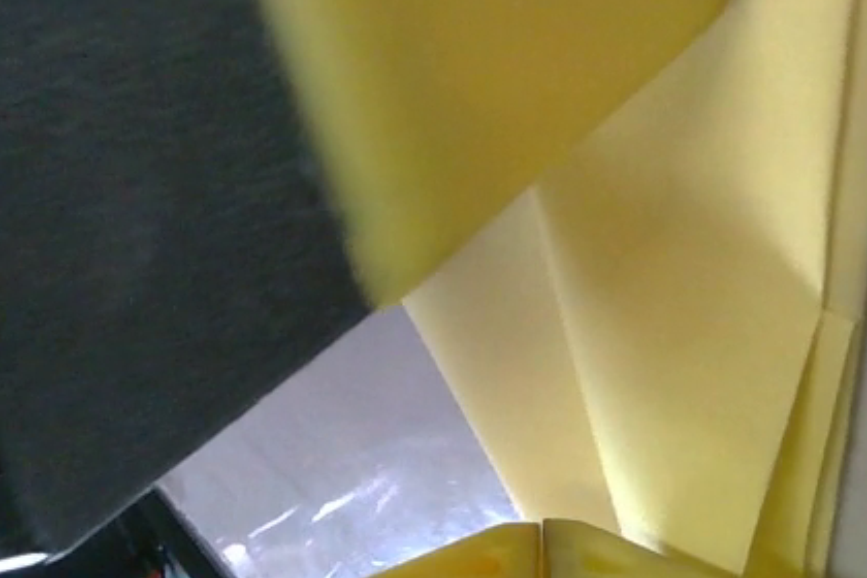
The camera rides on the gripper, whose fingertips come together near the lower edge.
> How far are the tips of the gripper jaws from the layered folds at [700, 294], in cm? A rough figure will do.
That's about 4 cm.
